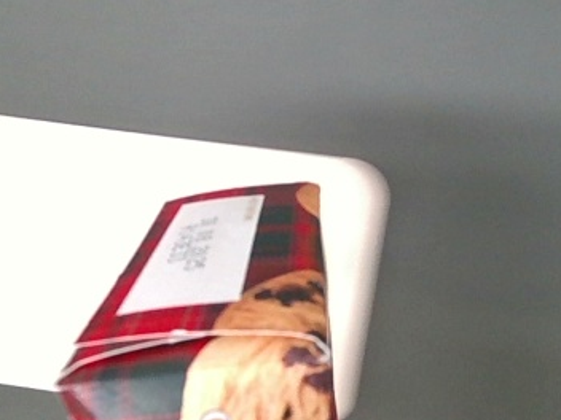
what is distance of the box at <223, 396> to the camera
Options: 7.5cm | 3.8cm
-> 7.5cm
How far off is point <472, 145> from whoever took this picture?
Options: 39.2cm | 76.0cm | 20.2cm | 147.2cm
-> 39.2cm
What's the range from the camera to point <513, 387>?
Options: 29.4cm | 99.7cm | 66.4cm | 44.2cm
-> 44.2cm
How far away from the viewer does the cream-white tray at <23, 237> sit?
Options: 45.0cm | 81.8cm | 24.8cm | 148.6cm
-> 45.0cm
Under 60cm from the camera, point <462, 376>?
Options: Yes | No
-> Yes
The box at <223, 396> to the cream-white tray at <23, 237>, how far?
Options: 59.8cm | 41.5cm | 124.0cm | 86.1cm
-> 41.5cm
